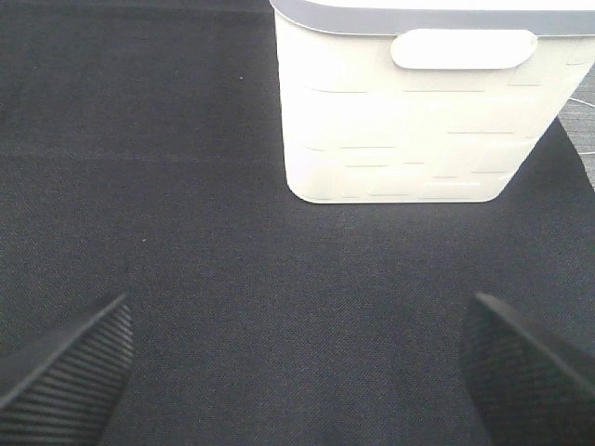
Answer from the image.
What's the distance to the white bin seen at (399,140) from the camera position (millimeters)?

The white bin seen at (399,140) sits about 380mm away.

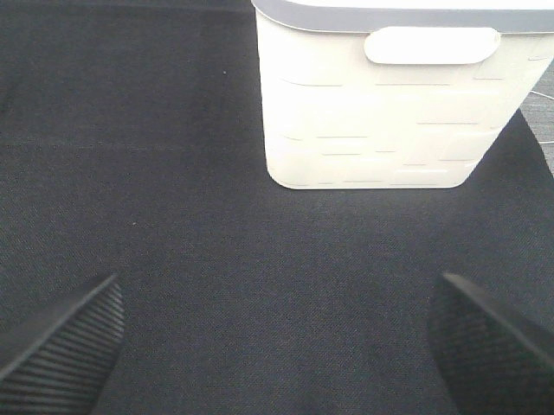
What's the distance to the white bin seen at (373,111) from the camera position (millimeters)?

The white bin seen at (373,111) sits about 361mm away.

